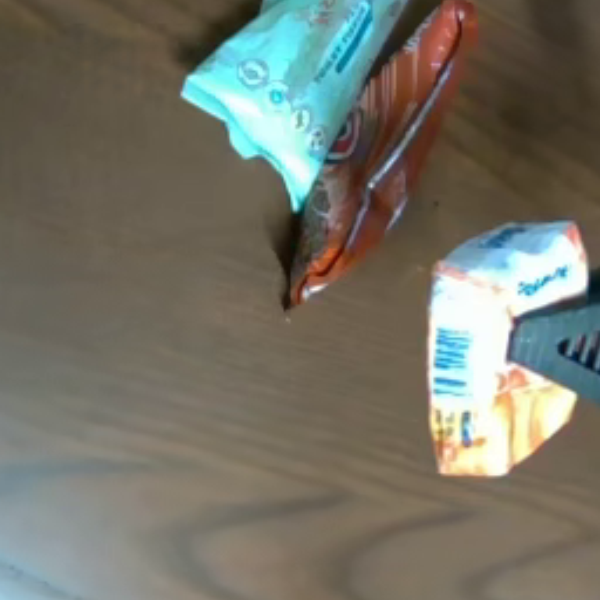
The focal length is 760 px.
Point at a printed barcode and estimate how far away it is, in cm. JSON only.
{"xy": [453, 338], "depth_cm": 23.2}
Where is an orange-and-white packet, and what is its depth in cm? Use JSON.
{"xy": [514, 268], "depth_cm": 22.5}
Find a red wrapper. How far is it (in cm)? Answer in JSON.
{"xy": [380, 151], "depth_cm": 36.7}
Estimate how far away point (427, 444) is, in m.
0.43
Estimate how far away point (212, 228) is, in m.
0.37
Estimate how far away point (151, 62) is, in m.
0.35
